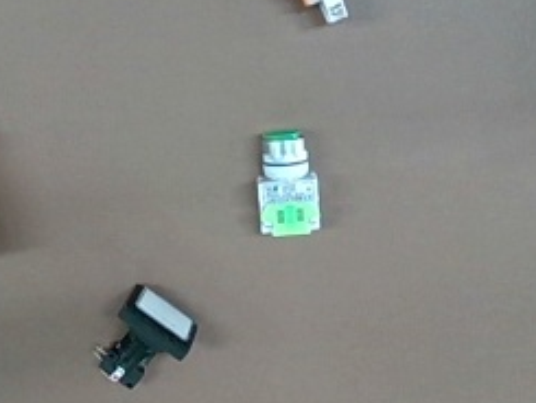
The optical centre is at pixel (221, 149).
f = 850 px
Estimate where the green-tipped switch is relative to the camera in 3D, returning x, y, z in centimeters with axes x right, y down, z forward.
(4.2, 3.1, 52.6)

